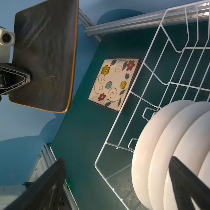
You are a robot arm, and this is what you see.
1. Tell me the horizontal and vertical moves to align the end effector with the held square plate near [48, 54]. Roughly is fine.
Left by 13 cm and up by 5 cm
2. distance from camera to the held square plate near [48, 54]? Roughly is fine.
23 cm
